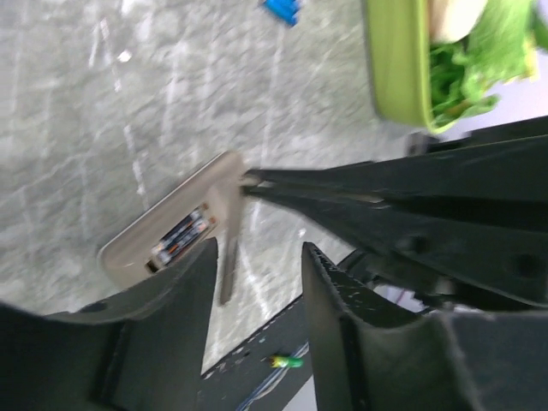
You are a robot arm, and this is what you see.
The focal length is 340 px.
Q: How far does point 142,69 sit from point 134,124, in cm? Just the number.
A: 3.6
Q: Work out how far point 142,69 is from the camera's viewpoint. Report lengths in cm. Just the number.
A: 21.8
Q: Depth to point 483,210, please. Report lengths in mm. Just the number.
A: 111
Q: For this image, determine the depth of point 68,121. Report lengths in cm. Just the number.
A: 18.9
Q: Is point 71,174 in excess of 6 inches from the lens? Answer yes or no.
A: Yes.
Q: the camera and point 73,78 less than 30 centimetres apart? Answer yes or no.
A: Yes.
